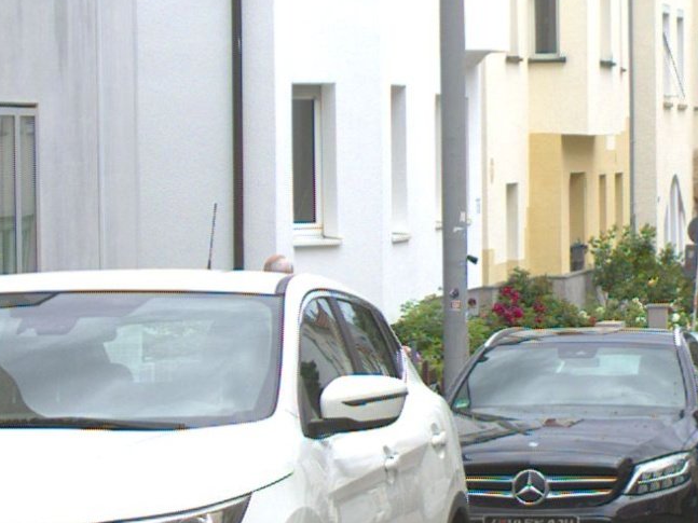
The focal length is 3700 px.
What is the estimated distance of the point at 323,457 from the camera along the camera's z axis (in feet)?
34.9

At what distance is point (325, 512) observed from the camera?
10189 mm

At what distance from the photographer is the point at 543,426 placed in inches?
800

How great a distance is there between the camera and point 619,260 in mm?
58386

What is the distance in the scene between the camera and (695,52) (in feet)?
230

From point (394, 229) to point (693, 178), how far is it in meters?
32.7

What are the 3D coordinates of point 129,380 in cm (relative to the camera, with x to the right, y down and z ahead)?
(-76, 41, 1286)

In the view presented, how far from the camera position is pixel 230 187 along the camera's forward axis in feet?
119

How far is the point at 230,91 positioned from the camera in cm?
3633

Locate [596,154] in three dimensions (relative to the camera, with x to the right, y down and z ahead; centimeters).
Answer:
(380, -163, 5710)

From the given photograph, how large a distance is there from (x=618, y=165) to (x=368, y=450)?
49.2 metres

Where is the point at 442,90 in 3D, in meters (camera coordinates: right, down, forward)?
(1.00, -1.81, 39.44)

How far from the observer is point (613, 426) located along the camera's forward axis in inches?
825

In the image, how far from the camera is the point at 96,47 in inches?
1055

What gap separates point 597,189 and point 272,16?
23.4 meters
